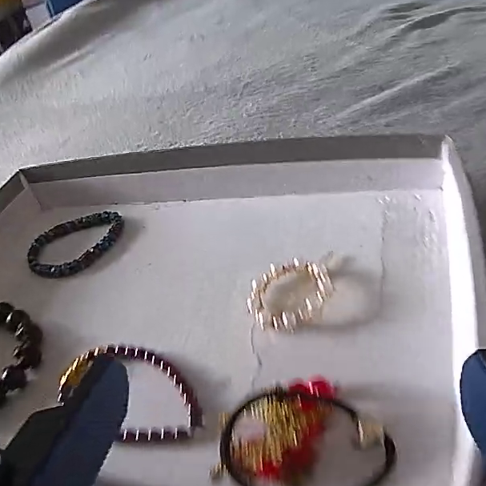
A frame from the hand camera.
How wide is the round gold-and-pearl hair clip at x=306, y=313, for grasping purposes, in millimetres?

A gripper closing on the round gold-and-pearl hair clip at x=306, y=313 needs an opening of about 37mm.

How do the tray at x=213, y=215 and the round gold-and-pearl hair clip at x=306, y=313 compare, which is closer to the camera?

The nearer to the camera, of the tray at x=213, y=215 and the round gold-and-pearl hair clip at x=306, y=313, is the round gold-and-pearl hair clip.

